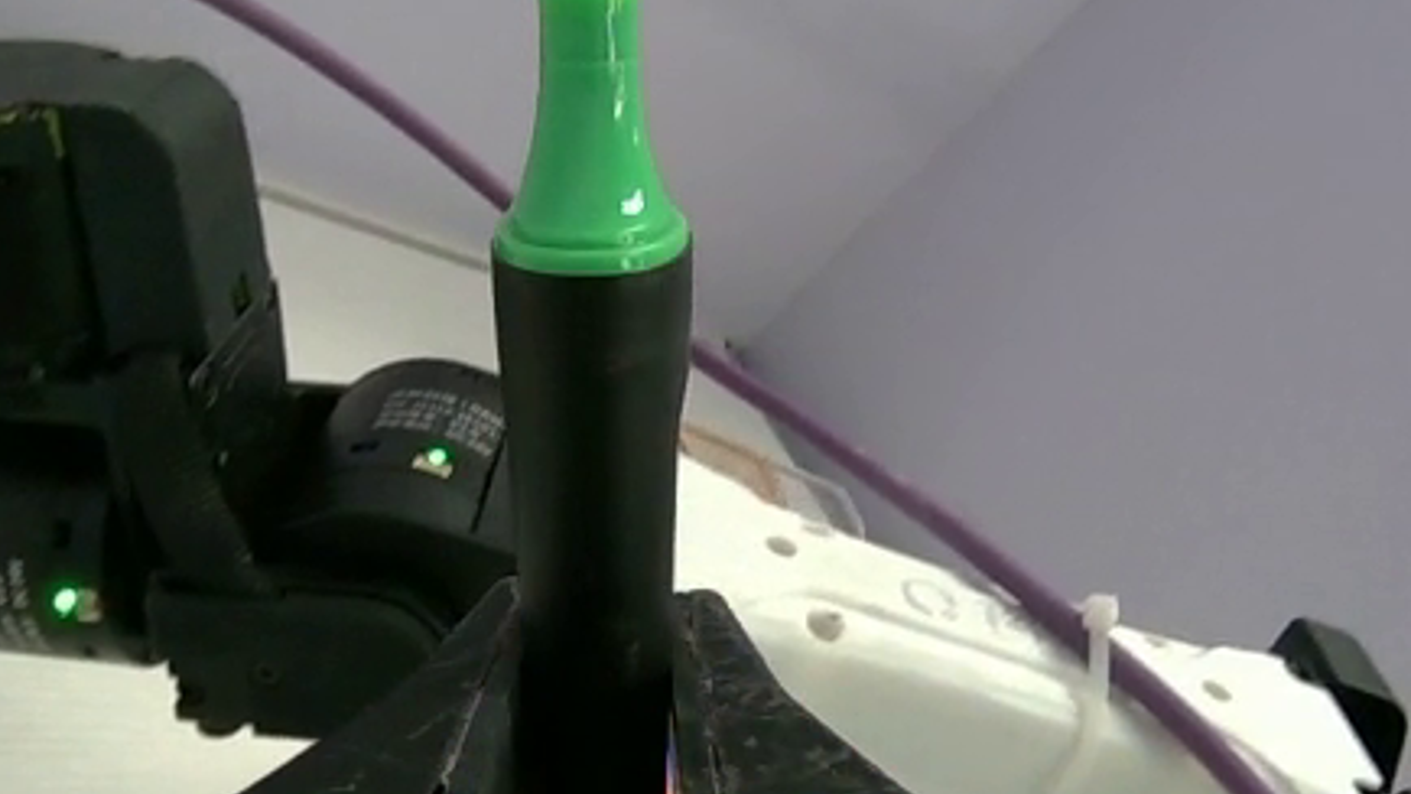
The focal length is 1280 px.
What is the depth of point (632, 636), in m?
0.118
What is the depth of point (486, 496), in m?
0.242
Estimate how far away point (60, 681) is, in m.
0.415
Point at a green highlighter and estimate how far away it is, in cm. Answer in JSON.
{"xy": [590, 248], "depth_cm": 9.8}
